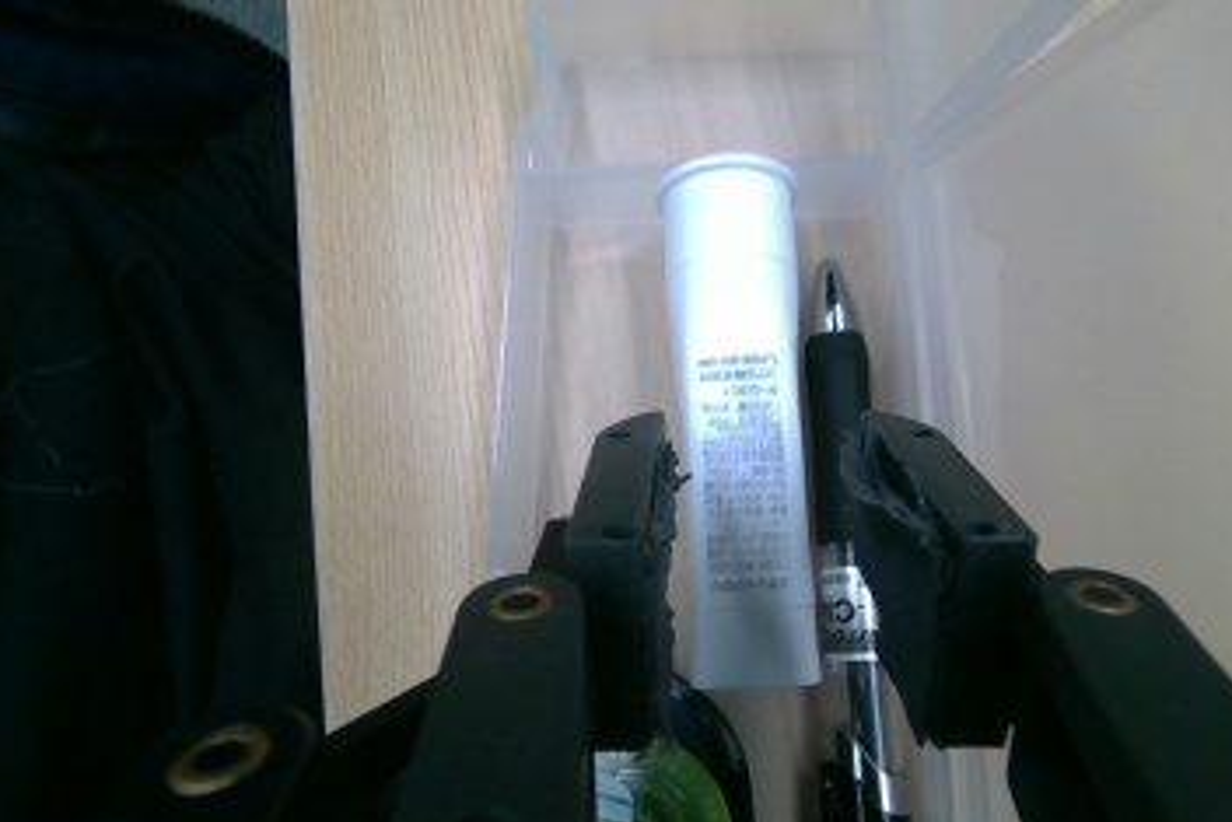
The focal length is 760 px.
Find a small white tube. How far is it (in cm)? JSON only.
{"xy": [729, 194], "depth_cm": 13.2}
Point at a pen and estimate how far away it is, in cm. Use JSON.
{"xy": [862, 792], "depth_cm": 12.5}
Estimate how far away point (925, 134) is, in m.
0.161
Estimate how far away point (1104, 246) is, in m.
0.152
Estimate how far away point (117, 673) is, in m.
0.153
